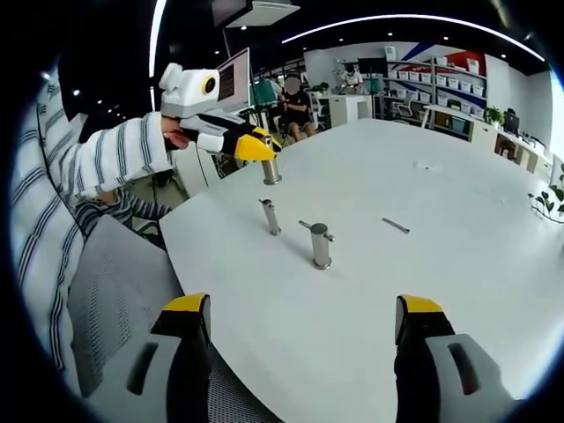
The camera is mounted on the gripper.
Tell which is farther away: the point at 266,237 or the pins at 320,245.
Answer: the point at 266,237
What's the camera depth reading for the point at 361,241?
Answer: around 266 millimetres
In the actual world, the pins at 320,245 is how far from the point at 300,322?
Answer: around 93 millimetres
